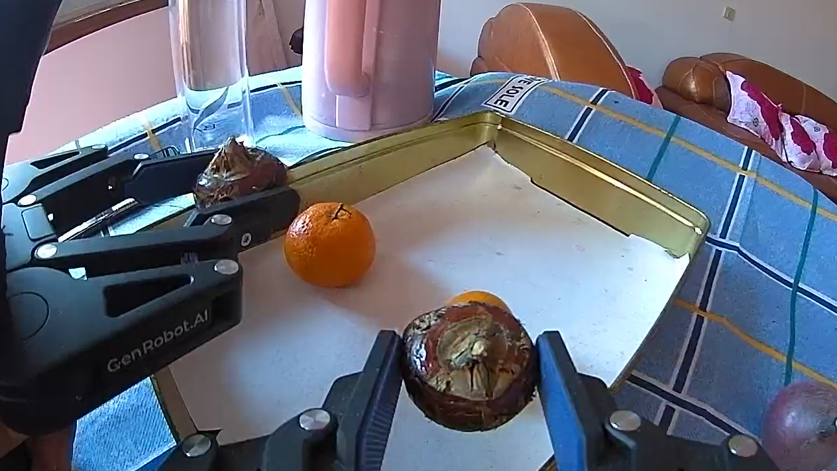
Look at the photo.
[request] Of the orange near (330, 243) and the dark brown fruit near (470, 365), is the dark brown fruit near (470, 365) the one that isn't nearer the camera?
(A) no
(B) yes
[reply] (A) no
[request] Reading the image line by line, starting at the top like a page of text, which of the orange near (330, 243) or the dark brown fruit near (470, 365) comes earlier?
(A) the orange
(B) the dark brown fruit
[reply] (A) the orange
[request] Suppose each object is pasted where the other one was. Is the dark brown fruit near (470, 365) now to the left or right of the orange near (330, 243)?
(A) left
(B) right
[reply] (A) left
